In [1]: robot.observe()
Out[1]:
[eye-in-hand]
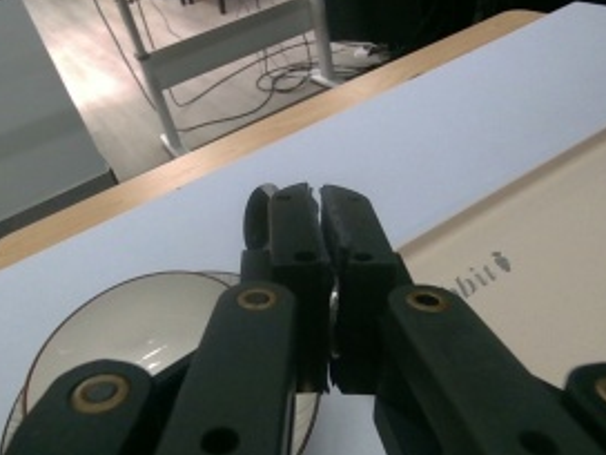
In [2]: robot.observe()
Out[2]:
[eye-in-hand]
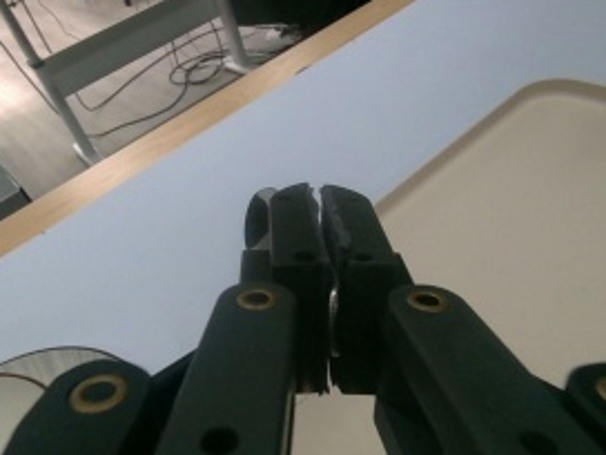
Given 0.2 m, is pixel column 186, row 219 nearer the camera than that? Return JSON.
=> {"estimate": false}
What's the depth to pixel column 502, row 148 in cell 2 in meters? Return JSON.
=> {"estimate_m": 0.375}
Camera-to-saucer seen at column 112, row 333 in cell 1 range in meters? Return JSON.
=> {"estimate_m": 0.266}
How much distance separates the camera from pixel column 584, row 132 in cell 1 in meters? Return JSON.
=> {"estimate_m": 0.441}
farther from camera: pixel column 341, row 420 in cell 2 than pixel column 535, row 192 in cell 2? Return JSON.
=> {"estimate": false}
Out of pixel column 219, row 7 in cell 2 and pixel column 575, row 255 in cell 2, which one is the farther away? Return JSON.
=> {"estimate": "pixel column 219, row 7 in cell 2"}
